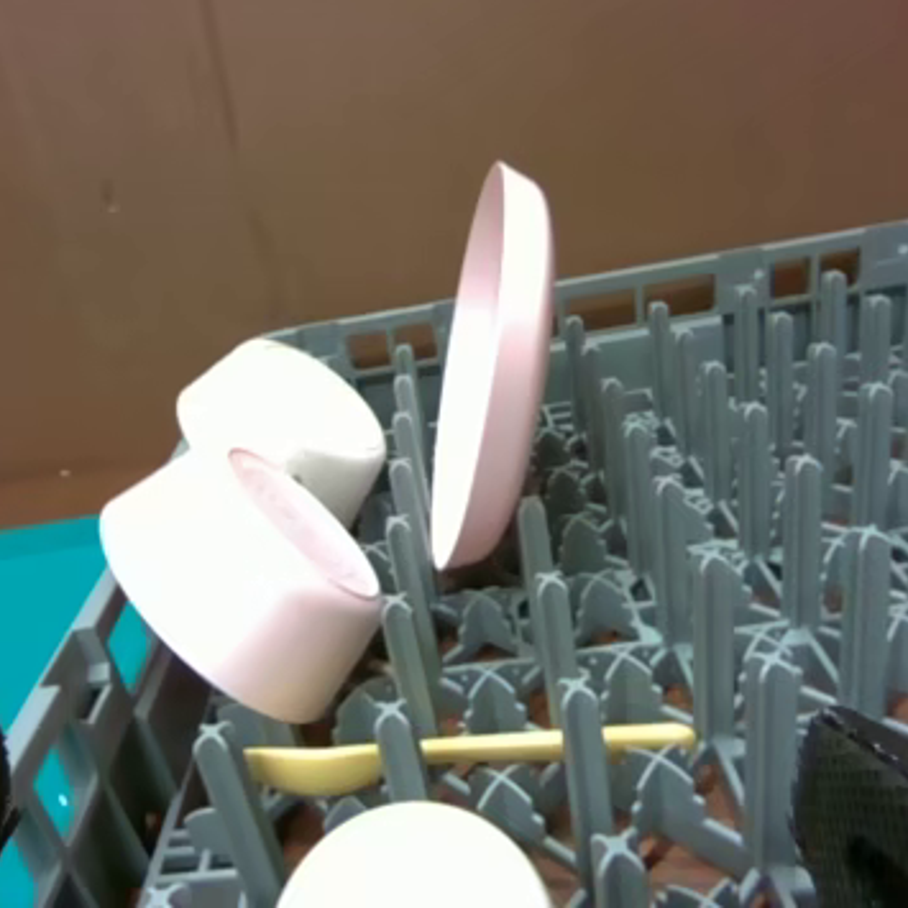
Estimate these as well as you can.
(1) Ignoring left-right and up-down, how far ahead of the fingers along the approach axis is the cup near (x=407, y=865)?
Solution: Roughly 4.4 centimeters.
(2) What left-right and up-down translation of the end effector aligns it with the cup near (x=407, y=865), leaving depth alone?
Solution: 0.2 centimeters right / 7.5 centimeters down.
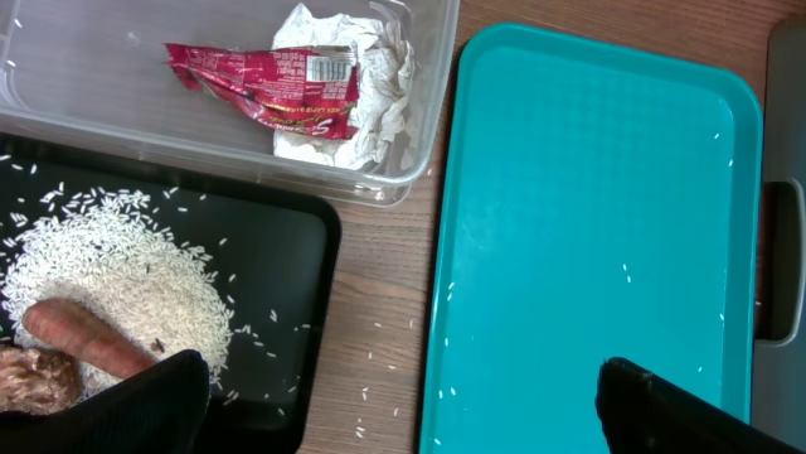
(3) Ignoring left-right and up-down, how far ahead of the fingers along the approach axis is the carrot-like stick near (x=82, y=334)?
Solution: Roughly 14.4 centimeters.
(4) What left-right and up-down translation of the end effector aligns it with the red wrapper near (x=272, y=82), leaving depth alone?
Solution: 9.0 centimeters left / 3.9 centimeters up.
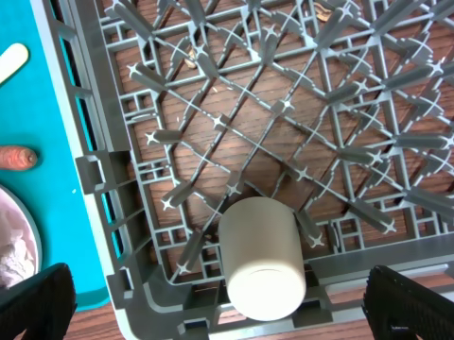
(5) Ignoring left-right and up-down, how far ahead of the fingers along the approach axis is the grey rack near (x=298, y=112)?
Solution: Roughly 23.0 centimeters.
